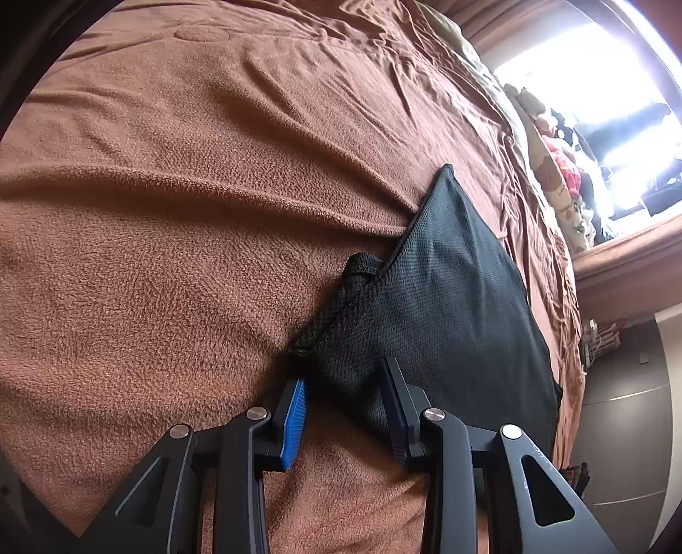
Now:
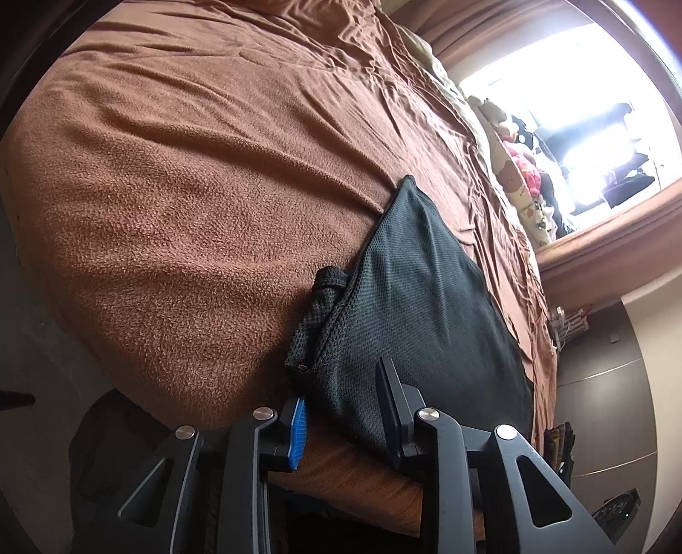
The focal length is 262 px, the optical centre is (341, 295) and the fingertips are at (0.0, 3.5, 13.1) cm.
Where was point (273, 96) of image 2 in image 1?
[190, 75]
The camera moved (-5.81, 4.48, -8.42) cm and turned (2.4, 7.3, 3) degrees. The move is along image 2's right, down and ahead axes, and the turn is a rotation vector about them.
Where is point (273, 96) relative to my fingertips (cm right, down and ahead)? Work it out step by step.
In image 1: (190, 75)
Lens distortion: too large to triangulate
Depth ≈ 18.0 cm
Right of the camera ≈ -6.2 cm
Down from the camera ≈ -18.0 cm
Offset = (right, down, depth) - fingertips = (-6.2, -18.0, 18.0) - (0.0, 3.5, 13.1) = (-6.2, -21.5, 4.9) cm
Between the fingers? no
